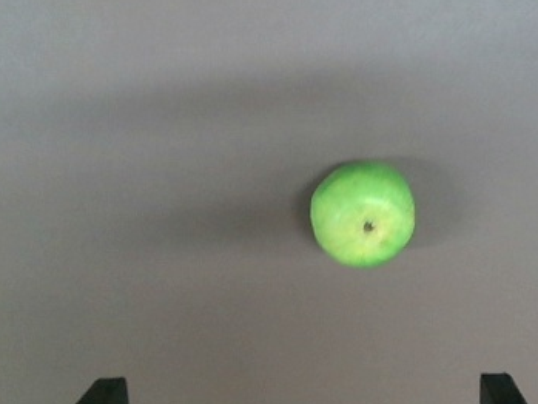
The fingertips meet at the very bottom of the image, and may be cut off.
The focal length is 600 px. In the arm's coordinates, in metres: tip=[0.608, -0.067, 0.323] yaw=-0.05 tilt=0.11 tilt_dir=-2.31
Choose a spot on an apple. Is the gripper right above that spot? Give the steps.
Apple: pixel (363, 208)
Where the gripper would land: (352, 176)
Error right in the image ≈ 0.008 m
Error up in the image ≈ -0.020 m
Image right, in the arm's axes = (cos(yaw), sin(yaw)) = (cos(-0.05), sin(-0.05)) = (0.999, -0.050)
Image up, in the arm's axes = (-sin(yaw), cos(yaw)) = (0.050, 0.999)
Move = error right × image right + error up × image up = 0.008 × (0.999, -0.050) + (-0.020) × (0.050, 0.999) = (0.007, -0.020) m
Target = tip + move = (0.608, -0.067) + (0.007, -0.020) = (0.615, -0.087) m
Length of the move = √(0.007² + (-0.020)²) = 0.021 m
Lined up (within 0.02 m)? 0.021 ≥ 0.02, so no
